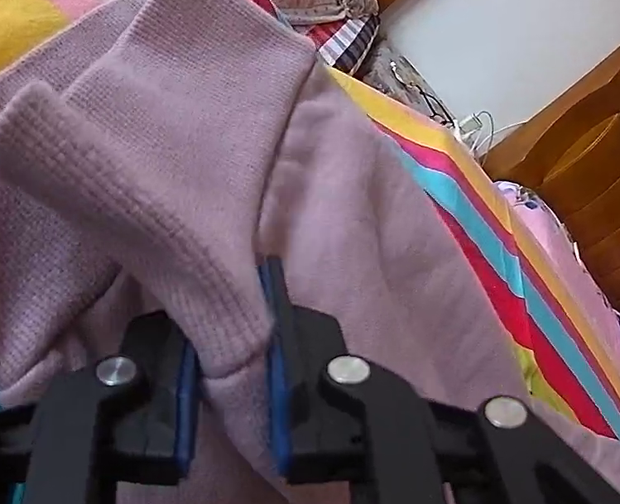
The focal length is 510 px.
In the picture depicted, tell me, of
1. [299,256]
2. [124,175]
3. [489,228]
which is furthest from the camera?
[489,228]

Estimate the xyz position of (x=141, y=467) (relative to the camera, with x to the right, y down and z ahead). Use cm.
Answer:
(-2.4, 3.5, 7.2)

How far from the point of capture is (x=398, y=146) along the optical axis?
1.488ft

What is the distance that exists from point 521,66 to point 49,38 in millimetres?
1663

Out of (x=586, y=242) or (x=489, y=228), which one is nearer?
(x=489, y=228)

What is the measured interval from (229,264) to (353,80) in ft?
1.469

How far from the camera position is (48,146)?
0.078 meters

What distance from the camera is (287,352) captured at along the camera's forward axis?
0.303 ft

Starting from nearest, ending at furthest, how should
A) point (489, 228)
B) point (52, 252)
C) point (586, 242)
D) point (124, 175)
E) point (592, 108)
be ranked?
1. point (124, 175)
2. point (52, 252)
3. point (489, 228)
4. point (592, 108)
5. point (586, 242)

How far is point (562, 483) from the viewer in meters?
0.065

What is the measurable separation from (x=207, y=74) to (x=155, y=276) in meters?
0.069

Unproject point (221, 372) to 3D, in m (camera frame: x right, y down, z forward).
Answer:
(-0.016, 0.023, 0.094)

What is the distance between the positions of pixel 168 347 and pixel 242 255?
26mm

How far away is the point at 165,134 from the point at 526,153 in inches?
63.49

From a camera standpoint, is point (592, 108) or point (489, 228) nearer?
point (489, 228)

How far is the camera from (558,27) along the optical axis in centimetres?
139.5

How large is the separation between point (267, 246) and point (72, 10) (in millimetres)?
106

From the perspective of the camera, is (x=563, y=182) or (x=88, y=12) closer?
(x=88, y=12)

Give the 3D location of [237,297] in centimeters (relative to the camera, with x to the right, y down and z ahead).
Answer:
(-1.3, 0.9, 9.6)

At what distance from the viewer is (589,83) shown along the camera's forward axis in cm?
142.3

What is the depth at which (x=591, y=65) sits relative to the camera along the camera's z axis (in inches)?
56.82

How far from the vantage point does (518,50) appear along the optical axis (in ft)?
4.825

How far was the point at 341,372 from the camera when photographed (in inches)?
3.35
